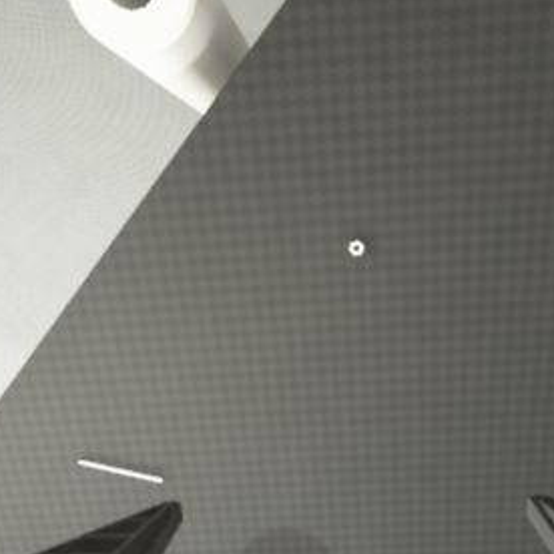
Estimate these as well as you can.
The actual distance between the point at x=187, y=486 and the point at x=292, y=382 is close to 150 mm.
Relative to the camera, the point at x=187, y=486 sits at a depth of 418 mm.
In camera coordinates, the point at x=292, y=382 has a depth of 388 mm.
The point at x=406, y=322 and the point at x=221, y=490 are 240 mm apart.
Seen from the camera, the point at x=406, y=322 lies at a depth of 365 mm.
Looking through the camera, the point at x=340, y=490 is about 393 mm away.
